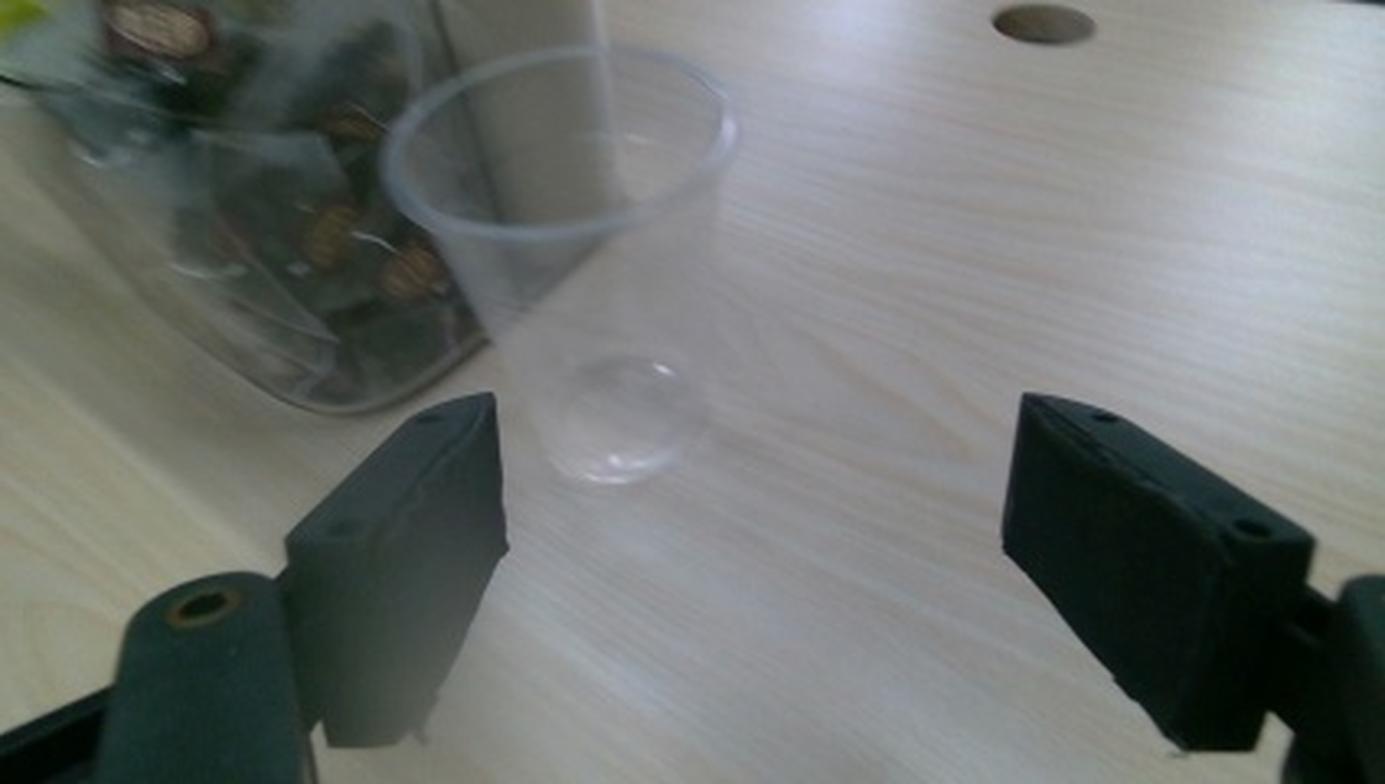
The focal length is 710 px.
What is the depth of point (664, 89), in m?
0.157
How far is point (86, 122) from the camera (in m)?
0.147
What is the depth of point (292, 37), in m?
0.155
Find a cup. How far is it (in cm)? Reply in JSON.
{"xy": [602, 106], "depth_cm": 16.9}
